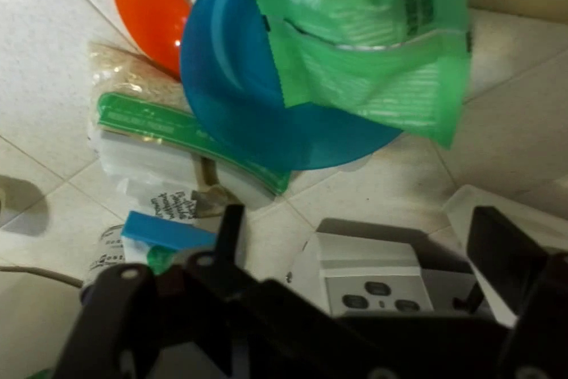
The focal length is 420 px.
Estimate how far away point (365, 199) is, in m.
0.317
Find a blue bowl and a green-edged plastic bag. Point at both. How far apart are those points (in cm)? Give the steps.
Blue bowl: at (308, 136), depth ≈ 24.2 cm
Green-edged plastic bag: at (368, 41), depth ≈ 17.4 cm
Gap in the image plane ≈ 3.9 cm
Depth gap = 24.2 - 17.4 = 6.8 cm
Total distance = sqrt(gap in the image plane^2 + depth gap^2) = sqrt(3.9^2 + 6.8^2) = 7.8 cm
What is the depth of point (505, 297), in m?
0.135
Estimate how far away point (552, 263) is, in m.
0.115
